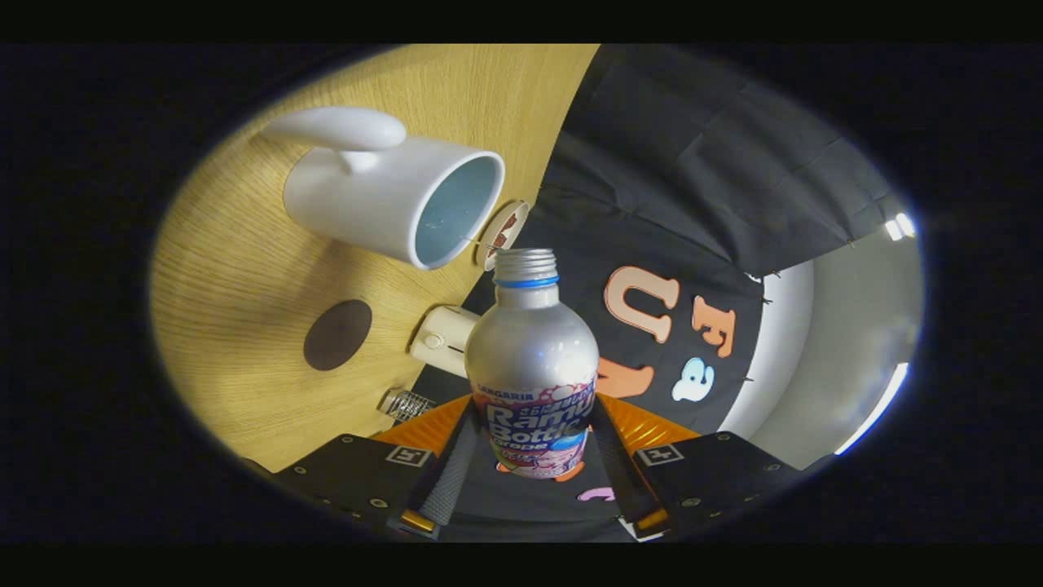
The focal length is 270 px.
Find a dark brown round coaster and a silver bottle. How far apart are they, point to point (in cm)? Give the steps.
Dark brown round coaster: pixel (338, 335), depth ≈ 20.5 cm
Silver bottle: pixel (531, 359), depth ≈ 10.2 cm
Difference across the image ≈ 18.3 cm
Depth difference = 20.5 - 10.2 = 10.3 cm
Distance = √(difference across the image² + depth difference²) = √(18.3² + 10.3²) = 21.0 cm
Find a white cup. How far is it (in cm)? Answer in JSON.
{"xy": [392, 196], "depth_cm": 7.9}
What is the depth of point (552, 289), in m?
0.112
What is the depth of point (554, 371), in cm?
10.3
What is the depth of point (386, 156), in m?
0.076
